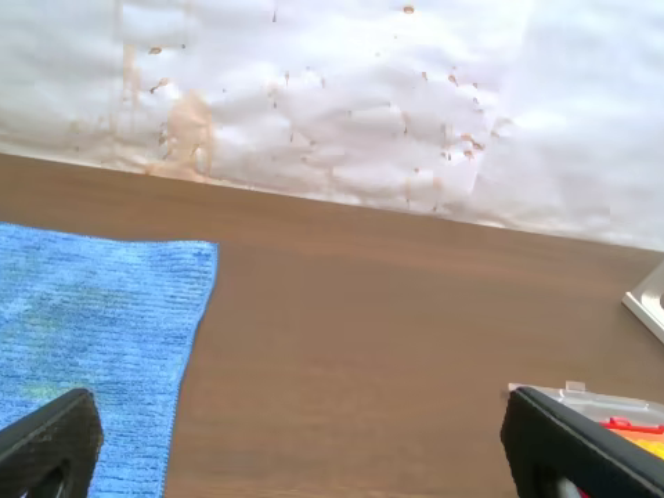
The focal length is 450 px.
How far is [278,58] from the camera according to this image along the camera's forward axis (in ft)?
1.78

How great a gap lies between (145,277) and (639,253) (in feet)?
2.19

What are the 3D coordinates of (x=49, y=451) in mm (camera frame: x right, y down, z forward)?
(-52, 37, 77)

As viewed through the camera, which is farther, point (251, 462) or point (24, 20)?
point (24, 20)

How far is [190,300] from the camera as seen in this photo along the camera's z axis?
14.89 inches

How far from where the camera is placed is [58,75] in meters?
0.52

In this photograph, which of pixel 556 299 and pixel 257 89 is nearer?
pixel 556 299

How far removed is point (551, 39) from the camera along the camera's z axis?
56.3cm

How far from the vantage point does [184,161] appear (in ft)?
1.93

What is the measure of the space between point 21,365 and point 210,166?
36.8 centimetres

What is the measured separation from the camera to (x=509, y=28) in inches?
21.72

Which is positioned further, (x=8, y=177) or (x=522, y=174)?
(x=522, y=174)

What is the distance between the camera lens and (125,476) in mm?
238

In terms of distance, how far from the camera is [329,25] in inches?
20.91

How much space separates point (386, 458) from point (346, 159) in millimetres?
406

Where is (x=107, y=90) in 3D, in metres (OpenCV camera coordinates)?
(-0.282, -0.199, 0.537)

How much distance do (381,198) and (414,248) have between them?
0.11 metres

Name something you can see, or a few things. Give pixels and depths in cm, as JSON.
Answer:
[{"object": "white papered wall", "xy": [342, 97], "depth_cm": 56.9}]
